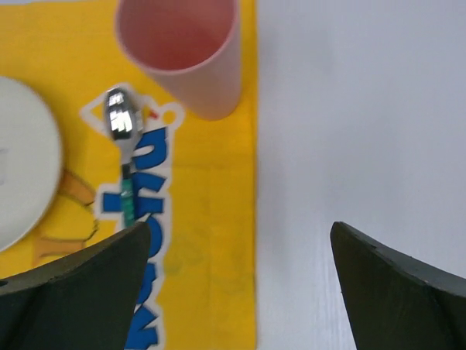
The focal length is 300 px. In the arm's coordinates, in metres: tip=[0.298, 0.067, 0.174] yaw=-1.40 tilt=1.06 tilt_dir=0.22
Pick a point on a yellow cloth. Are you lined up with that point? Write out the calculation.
Yellow cloth: pixel (59, 48)
Going straight down, the gripper lands at: (256, 237)
Gap right in the picture ≈ -0.229 m
Gap up in the picture ≈ 0.217 m
Picture right, in the arm's axes = (cos(yaw), sin(yaw)) = (cos(-1.40), sin(-1.40)) = (0.170, -0.985)
Picture up, in the arm's axes = (-sin(yaw), cos(yaw)) = (0.985, 0.170)
Move = gap right · picture right + gap up · picture up = -0.229 · (0.170, -0.985) + 0.217 · (0.985, 0.170) = (0.175, 0.262) m
Goal = tip + move = (0.298, 0.067) + (0.175, 0.262) = (0.473, 0.329) m
Length of the move = √(0.175² + 0.262²) = 0.315 m
Lined up (within 0.02 m)? 0.315 ≥ 0.02, so no
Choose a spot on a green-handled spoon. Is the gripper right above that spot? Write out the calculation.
Green-handled spoon: pixel (125, 121)
Going straight down, the gripper lands at: (256, 237)
Gap right in the picture ≈ -0.134 m
Gap up in the picture ≈ 0.116 m
Picture right, in the arm's axes = (cos(yaw), sin(yaw)) = (cos(-1.40), sin(-1.40)) = (0.170, -0.985)
Picture up, in the arm's axes = (-sin(yaw), cos(yaw)) = (0.985, 0.170)
Move = gap right · picture right + gap up · picture up = -0.134 · (0.170, -0.985) + 0.116 · (0.985, 0.170) = (0.091, 0.152) m
Goal = tip + move = (0.298, 0.067) + (0.091, 0.152) = (0.389, 0.219) m
Length of the move = √(0.091² + 0.152²) = 0.177 m
Lined up (within 0.02 m)? 0.177 ≥ 0.02, so no
